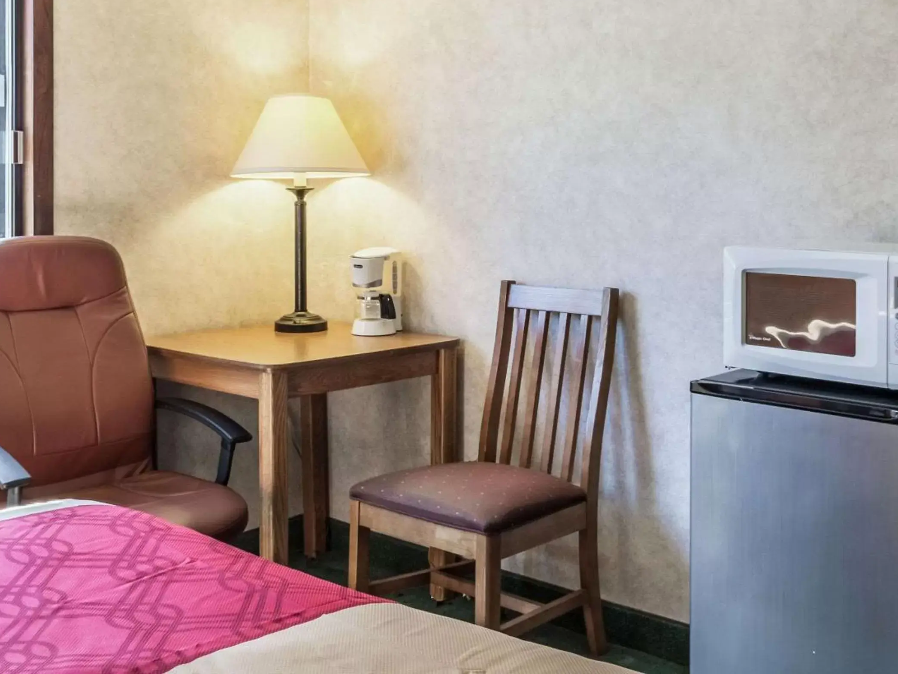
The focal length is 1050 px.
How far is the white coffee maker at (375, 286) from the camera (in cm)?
343.8
